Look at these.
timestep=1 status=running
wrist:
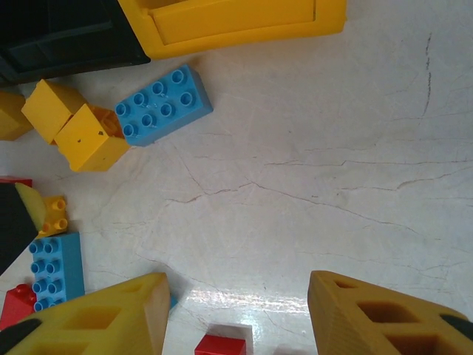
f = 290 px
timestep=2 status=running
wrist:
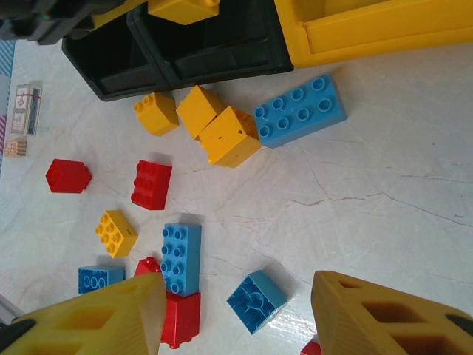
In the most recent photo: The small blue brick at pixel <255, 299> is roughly 0.039 meters across.
